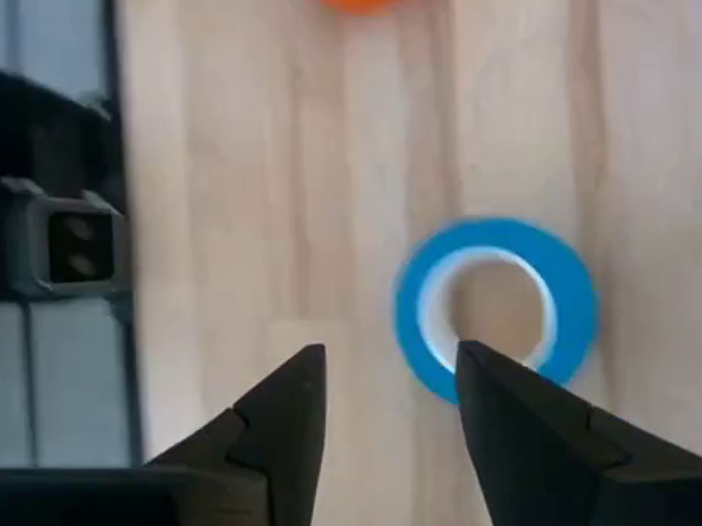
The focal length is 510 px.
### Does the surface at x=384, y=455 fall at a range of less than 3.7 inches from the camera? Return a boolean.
False

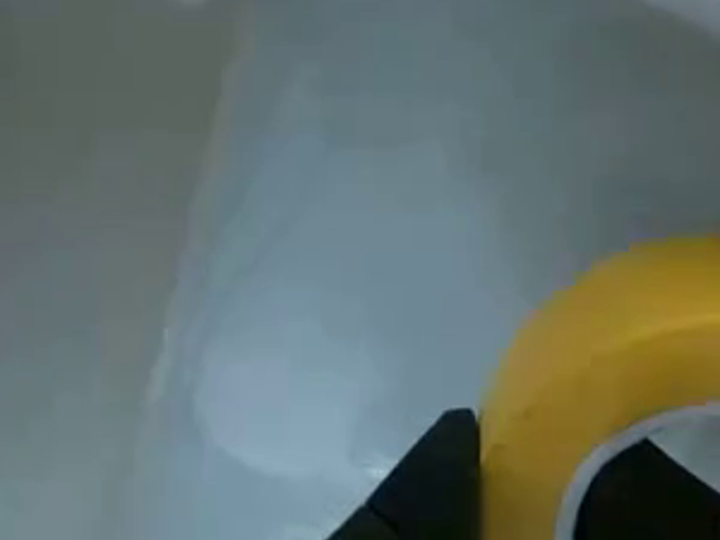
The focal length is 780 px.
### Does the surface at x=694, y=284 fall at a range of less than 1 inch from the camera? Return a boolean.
False

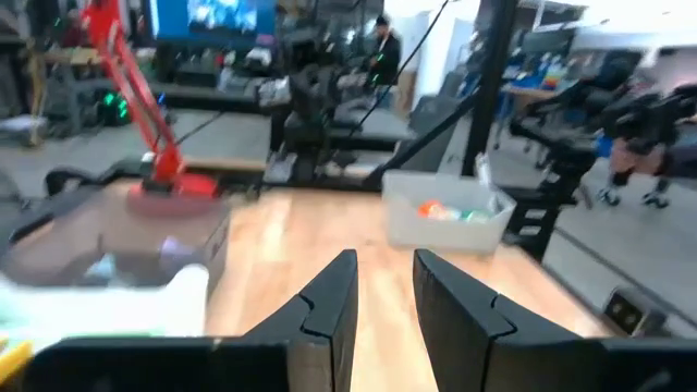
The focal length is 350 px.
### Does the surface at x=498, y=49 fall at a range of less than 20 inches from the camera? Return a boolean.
False

